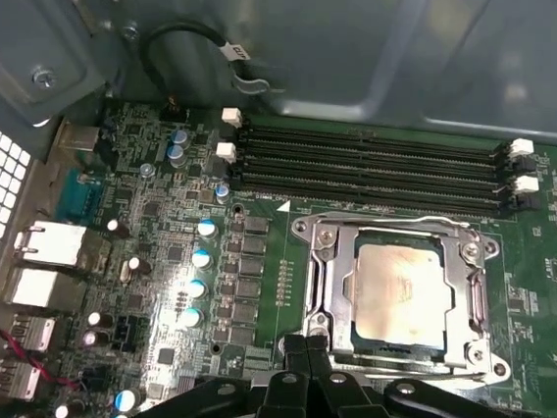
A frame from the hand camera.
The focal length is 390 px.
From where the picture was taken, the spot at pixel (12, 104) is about 14 cm away.
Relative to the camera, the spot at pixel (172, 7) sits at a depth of 15 cm.
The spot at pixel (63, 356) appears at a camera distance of 17 cm.
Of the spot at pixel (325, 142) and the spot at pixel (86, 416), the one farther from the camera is the spot at pixel (325, 142).
